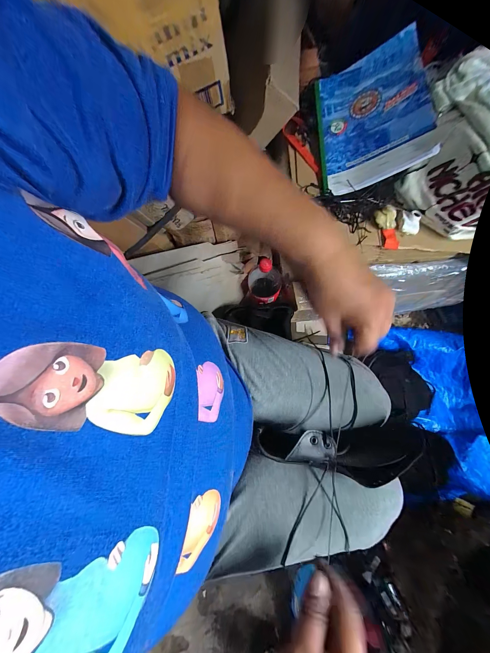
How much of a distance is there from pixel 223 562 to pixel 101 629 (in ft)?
0.678

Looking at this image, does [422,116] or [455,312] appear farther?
[455,312]

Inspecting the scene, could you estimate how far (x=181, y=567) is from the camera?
169mm

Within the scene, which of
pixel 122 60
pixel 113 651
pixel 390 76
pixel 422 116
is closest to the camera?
pixel 113 651

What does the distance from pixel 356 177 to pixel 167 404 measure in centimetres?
45.6

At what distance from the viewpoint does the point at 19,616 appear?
0.301 feet

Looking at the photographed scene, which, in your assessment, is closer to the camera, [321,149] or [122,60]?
[122,60]

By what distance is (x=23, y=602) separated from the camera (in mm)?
93

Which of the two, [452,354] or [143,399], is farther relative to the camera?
[452,354]

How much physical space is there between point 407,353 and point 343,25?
0.816m

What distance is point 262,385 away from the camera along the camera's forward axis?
32.6 cm

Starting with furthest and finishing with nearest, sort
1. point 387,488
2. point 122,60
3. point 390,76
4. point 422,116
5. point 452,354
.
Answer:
point 452,354 > point 390,76 > point 422,116 > point 387,488 > point 122,60

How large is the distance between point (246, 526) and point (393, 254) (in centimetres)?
47.0

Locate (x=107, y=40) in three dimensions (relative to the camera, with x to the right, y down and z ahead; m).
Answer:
(-0.094, -0.195, 0.161)

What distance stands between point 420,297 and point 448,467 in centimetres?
45.2

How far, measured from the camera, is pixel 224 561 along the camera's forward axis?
0.262 metres

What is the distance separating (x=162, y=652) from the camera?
54.9 cm

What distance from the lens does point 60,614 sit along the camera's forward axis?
98mm

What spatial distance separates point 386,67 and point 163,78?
44.4 centimetres

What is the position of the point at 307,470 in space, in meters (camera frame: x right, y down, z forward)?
(0.080, 0.184, 0.302)

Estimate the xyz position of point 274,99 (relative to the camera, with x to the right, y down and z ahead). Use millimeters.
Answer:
(51, -384, 401)

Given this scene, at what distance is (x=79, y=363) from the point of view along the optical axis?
0.124m

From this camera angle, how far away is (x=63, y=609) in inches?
3.89
